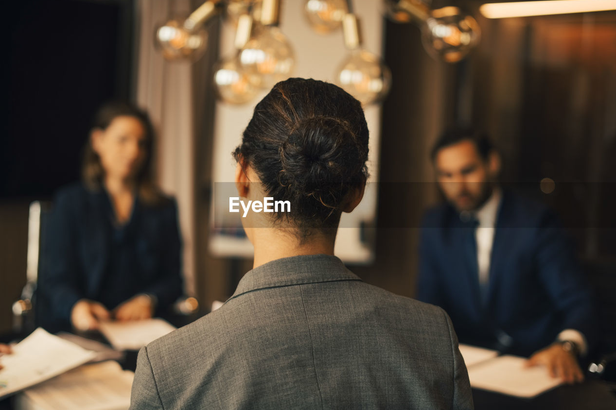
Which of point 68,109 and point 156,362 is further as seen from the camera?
point 68,109

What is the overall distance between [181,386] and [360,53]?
1243 millimetres

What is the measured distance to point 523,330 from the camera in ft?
7.99

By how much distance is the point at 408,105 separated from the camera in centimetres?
393

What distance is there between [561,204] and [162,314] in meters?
2.57

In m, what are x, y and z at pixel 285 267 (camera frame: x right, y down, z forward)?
(-0.04, 0.10, 0.96)

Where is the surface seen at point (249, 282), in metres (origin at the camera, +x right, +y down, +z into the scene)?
(-0.09, 0.12, 0.96)

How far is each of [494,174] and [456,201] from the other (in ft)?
0.79

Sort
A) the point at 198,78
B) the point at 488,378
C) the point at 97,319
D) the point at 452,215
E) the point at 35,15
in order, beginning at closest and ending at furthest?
the point at 488,378 → the point at 97,319 → the point at 452,215 → the point at 35,15 → the point at 198,78

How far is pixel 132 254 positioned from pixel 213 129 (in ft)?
5.40

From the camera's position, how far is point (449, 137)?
2555 mm

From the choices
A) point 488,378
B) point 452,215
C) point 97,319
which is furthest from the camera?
point 452,215

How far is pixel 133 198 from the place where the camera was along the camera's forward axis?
105 inches

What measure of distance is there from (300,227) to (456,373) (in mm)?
346

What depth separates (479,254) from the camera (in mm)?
2534

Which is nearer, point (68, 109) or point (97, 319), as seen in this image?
point (97, 319)

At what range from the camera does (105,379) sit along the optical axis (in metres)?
1.57

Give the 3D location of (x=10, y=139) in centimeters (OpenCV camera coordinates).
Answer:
(-155, -34, 324)

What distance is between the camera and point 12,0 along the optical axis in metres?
3.21

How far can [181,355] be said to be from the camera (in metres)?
0.92

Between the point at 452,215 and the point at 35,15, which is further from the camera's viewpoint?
the point at 35,15

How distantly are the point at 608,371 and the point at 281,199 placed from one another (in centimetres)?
162

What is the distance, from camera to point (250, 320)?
0.92 meters
